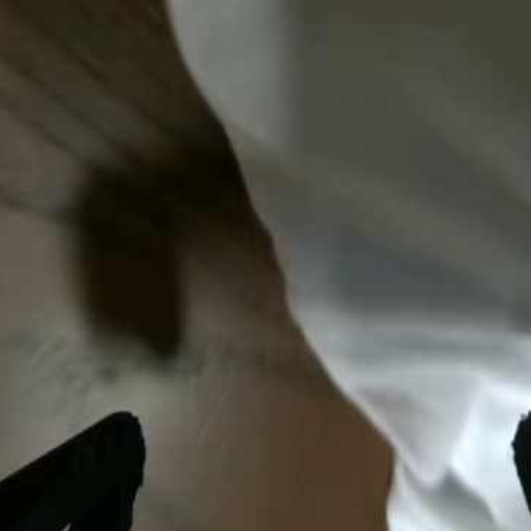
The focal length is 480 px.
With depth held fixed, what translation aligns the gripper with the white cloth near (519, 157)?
4.3 cm to the right, 4.7 cm up
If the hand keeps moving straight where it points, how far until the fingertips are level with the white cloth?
Roughly 3.6 cm
